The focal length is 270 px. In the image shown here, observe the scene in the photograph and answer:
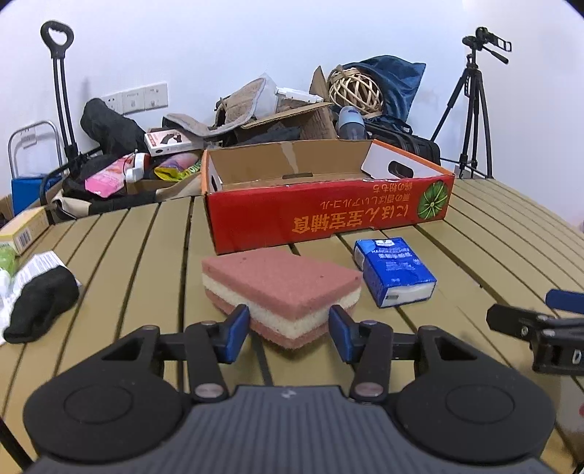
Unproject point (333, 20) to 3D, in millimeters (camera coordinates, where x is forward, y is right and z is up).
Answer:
(776, 168, 858)

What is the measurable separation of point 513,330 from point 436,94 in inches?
52.59

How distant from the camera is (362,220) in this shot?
313 mm

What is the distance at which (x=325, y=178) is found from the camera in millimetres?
502

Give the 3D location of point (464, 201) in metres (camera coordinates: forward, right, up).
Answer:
(0.429, 0.325, 0.080)

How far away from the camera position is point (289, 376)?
0.542 feet

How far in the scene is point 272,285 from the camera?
153 millimetres

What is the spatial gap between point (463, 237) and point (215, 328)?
1.122 feet

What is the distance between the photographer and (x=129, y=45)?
2.091 ft

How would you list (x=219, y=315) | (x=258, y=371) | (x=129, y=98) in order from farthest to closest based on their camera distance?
1. (x=129, y=98)
2. (x=219, y=315)
3. (x=258, y=371)

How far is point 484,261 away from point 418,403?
0.30 meters

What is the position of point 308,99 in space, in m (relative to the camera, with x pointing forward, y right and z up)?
(0.605, 0.047, 0.357)

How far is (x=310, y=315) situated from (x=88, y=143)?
1021 millimetres

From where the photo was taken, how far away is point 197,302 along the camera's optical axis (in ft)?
0.75

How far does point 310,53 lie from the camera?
832 mm

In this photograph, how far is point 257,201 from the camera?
0.27 m

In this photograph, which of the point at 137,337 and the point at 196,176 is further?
the point at 196,176

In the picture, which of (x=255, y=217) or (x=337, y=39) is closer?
(x=255, y=217)

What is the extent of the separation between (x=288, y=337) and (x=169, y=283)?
6.24 inches

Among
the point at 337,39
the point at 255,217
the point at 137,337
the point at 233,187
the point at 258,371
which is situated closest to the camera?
the point at 137,337

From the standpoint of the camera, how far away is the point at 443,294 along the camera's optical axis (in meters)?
0.23

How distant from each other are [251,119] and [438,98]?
104.4 cm

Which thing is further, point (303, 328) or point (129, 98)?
point (129, 98)
